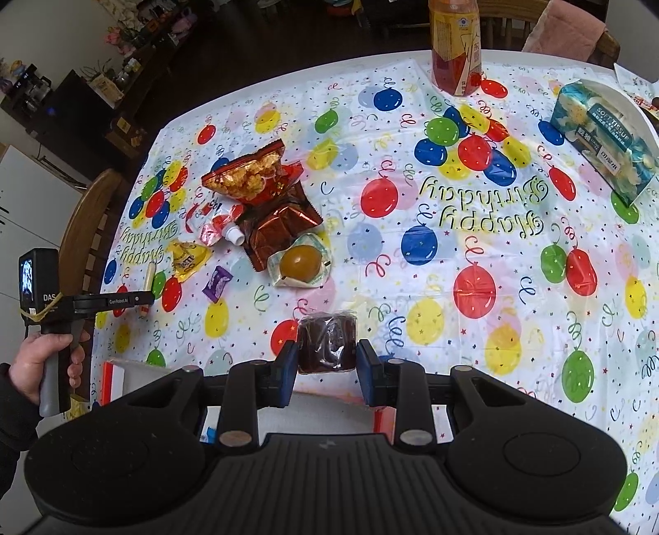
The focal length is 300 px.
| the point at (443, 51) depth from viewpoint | 11.7 in. |
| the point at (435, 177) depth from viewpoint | 12.7 in. |
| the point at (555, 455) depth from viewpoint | 1.6 in. |
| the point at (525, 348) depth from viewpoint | 9.4 in. |
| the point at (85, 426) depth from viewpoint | 1.9 in. |
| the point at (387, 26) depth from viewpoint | 52.7 in. |
